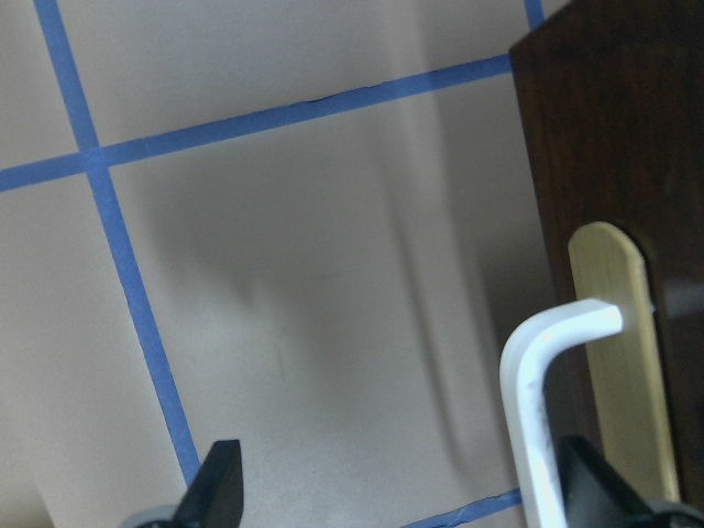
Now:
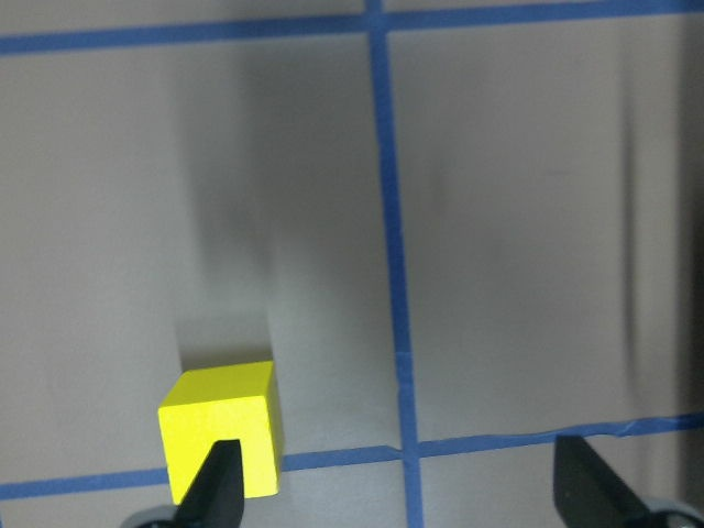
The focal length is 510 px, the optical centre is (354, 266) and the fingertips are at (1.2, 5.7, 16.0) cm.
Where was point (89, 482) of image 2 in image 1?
out of view
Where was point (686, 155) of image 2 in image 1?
[463, 232]
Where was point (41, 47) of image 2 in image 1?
out of view
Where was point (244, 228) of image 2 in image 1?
out of view
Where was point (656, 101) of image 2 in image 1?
[416, 184]
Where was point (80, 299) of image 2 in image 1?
out of view
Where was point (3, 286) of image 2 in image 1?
out of view
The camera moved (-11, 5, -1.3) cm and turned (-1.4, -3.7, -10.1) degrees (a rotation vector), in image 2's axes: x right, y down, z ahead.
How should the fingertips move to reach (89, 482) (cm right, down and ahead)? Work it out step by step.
Same point in image 1: out of view, so can't triangulate
Depth ≈ 28.8 cm
Right of the camera = (x − centre x) × depth ÷ focal length = (89 − 354) × 28.8 ÷ 510 = -15.0 cm
Down from the camera = (y − centre y) × depth ÷ focal length = (482 − 266) × 28.8 ÷ 510 = 12.2 cm
From the fingertips = (right, down, depth) − fingertips = (-15.0, 12.2, 28.8) − (1.2, 5.7, 16.0) = (-16.2, 6.5, 12.8) cm
Between the fingers? no
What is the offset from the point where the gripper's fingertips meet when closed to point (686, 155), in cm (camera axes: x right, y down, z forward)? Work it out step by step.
Same point in image 1: (463, 232)
Lens distortion: small
Corrected for the turn = (463, 232) rotated by (1.4, 3.7, 10.1) degrees = (503, 242)
Shift in x = 503 − 686 = -183 px
Pixels from centre = 503 − 354 = 149 px
Depth = (focal length × move right − pixels from centre × move ahead) ÷ shift = (510 × (-11) − 149 × (-1.3)) ÷ (-183) = (-5610 − (-193.7)) ÷ (-183) = -5416.3 ÷ (-183) = 29.6 cm
Right of the camera = (x − centre x) × depth ÷ focal length = (686 − 354) × 29.6 ÷ 510 = 19.3 cm
Down from the camera = (y − centre y) × depth ÷ focal length = (155 − 266) × 29.6 ÷ 510 = -6.4 cm
From the fingertips = (right, down, depth) − fingertips = (19.3, -6.4, 29.6) − (1.2, 5.7, 16.0) = (18.1, -12.1, 13.6) cm
Between the fingers? no
